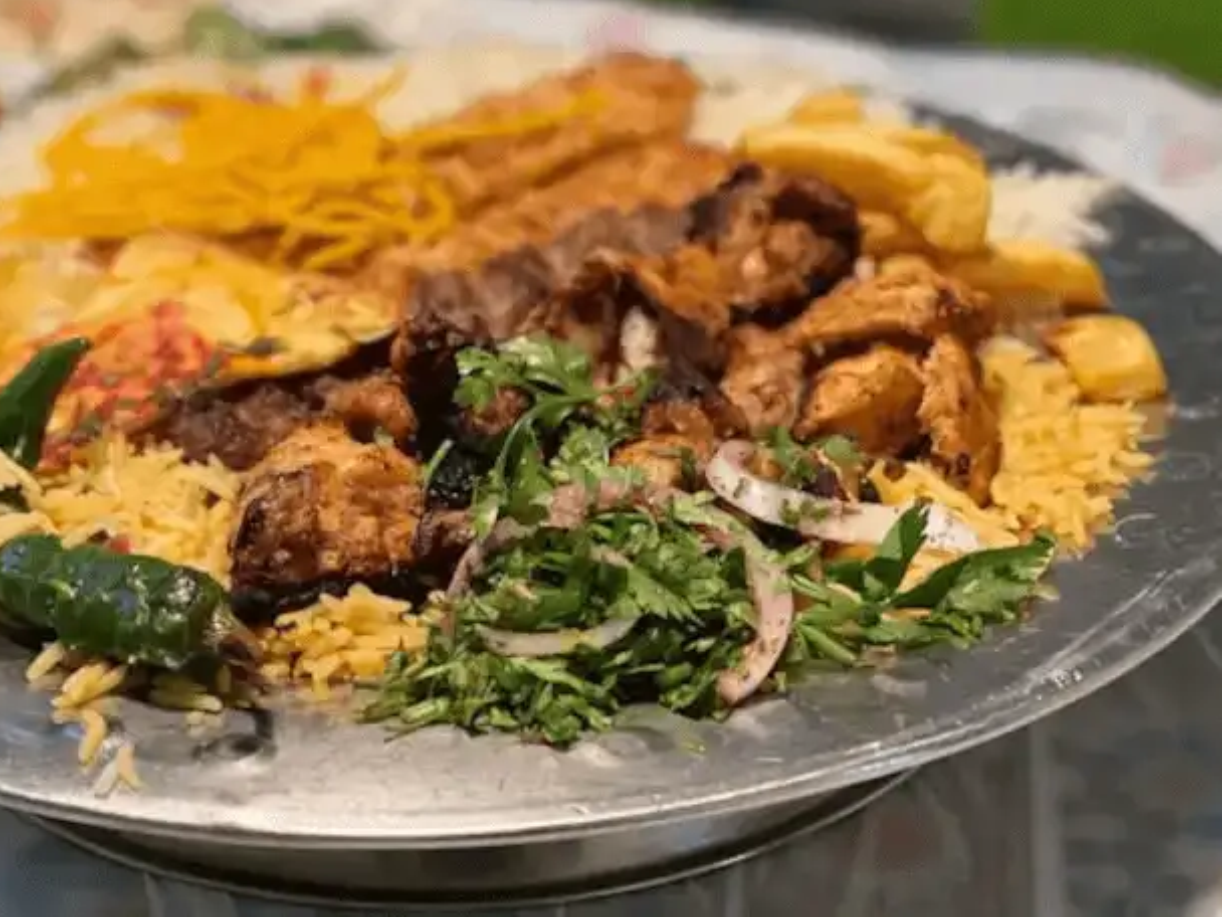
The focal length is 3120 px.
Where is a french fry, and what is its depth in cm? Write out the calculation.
Pixel: (889, 173)
Endpoints: (752, 129), (989, 210)
Span in pixels = sqrt((989 - 752)^2 + (210 - 129)^2) = 250 px
Actual span ≈ 7.1 cm
Depth = focal length * actual span / span in pixels = 3120 * 7.1 / 250 = 88.6 cm
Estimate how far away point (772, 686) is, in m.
0.710
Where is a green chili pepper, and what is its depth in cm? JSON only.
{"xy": [85, 572], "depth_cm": 73.0}
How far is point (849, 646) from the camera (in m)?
0.721
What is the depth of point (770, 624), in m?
0.712
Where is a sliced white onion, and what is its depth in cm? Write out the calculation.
Pixel: (823, 507)
Endpoints: (704, 473), (977, 547)
Span in pixels = sqrt((977 - 704)^2 + (547 - 473)^2) = 283 px
Actual span ≈ 6.7 cm
Depth = focal length * actual span / span in pixels = 3120 * 6.7 / 283 = 73.9 cm
